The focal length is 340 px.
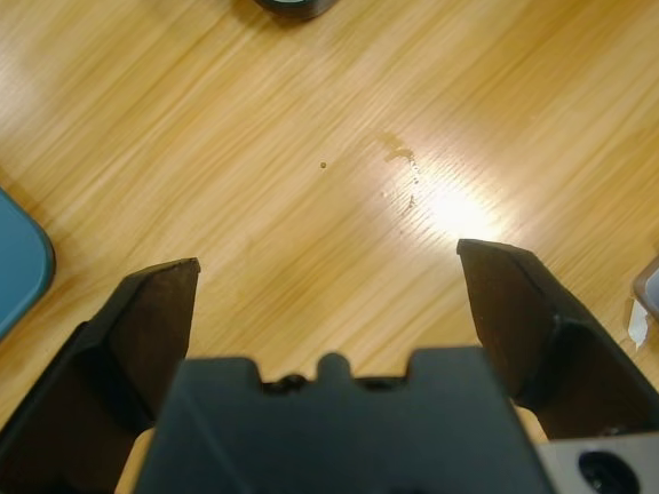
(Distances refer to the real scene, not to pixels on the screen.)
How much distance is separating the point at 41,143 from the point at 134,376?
0.712 ft

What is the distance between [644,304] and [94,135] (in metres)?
0.399

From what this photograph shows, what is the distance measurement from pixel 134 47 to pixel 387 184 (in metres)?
0.182

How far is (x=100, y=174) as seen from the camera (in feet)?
0.723

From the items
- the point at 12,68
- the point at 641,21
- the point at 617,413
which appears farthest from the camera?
the point at 641,21

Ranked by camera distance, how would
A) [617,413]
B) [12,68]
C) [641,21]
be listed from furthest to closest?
1. [641,21]
2. [12,68]
3. [617,413]

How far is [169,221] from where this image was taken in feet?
0.735

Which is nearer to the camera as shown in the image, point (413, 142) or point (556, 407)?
point (556, 407)

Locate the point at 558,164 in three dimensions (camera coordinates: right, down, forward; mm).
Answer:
(160, -57, 244)

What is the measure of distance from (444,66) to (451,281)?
144 millimetres

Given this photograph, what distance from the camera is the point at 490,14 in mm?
239

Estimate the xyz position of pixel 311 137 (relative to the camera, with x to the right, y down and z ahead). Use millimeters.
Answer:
(-12, -71, 231)

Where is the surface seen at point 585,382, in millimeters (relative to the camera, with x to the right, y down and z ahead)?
(55, 29, 70)

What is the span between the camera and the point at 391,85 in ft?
0.769

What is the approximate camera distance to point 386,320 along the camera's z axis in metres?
0.236

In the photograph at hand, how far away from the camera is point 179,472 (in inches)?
1.59

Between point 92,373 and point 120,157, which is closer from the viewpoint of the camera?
point 92,373

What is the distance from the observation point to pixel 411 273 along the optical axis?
237 millimetres

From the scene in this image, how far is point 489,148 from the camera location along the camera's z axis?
24.0 cm

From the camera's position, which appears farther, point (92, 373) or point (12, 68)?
point (12, 68)

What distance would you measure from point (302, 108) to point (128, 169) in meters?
0.119

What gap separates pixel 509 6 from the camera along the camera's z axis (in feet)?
0.786

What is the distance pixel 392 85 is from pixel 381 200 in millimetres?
75
